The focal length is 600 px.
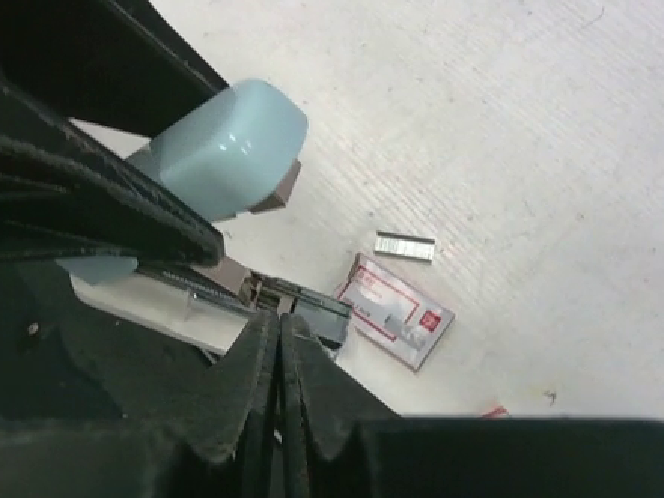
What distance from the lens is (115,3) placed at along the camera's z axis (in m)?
0.130

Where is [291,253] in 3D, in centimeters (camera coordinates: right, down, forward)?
(-2.6, 0.3, 37.7)

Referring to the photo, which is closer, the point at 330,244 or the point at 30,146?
the point at 30,146

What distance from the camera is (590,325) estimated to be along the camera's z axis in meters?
0.345

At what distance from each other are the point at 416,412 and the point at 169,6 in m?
0.328

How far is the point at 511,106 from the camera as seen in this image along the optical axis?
1.226ft

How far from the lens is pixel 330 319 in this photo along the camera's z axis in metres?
0.203

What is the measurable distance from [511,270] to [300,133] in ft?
0.835

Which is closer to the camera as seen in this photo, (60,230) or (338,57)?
(60,230)

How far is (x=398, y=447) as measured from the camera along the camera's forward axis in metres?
0.035

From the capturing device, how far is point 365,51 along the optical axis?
1.293 ft

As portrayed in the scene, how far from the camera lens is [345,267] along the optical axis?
371 mm

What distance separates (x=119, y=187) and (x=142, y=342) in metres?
0.282

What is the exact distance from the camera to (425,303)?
0.350 meters

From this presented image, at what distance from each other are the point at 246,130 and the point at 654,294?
302 mm

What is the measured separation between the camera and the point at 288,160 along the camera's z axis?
0.128 m

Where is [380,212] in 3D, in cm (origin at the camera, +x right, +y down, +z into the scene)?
(3.0, -2.3, 37.4)

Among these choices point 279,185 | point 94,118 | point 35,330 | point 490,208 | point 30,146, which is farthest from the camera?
point 35,330

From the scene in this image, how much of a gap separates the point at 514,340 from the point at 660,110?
0.161 metres

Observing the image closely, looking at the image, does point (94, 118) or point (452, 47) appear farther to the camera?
point (452, 47)

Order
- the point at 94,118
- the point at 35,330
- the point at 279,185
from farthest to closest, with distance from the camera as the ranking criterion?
the point at 35,330 > the point at 94,118 > the point at 279,185

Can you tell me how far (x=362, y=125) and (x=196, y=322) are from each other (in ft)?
0.740

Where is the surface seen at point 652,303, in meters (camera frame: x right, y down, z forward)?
(0.179, 0.030, 0.342)
